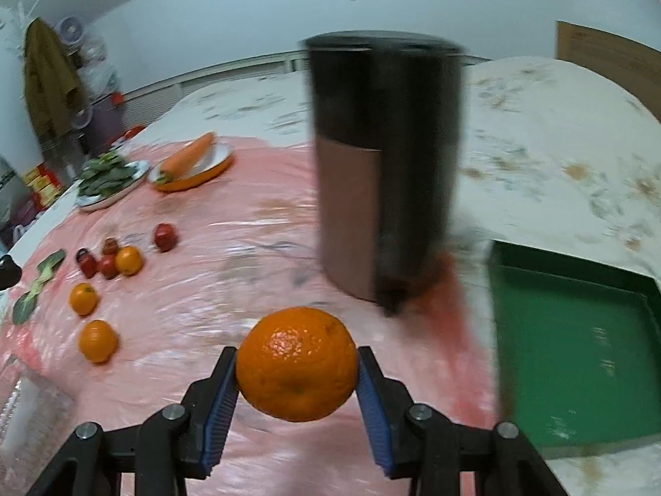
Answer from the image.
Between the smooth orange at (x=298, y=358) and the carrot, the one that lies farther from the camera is the carrot.
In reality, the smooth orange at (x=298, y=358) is 0.043 m wide.
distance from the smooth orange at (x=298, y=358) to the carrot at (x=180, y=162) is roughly 0.507 m
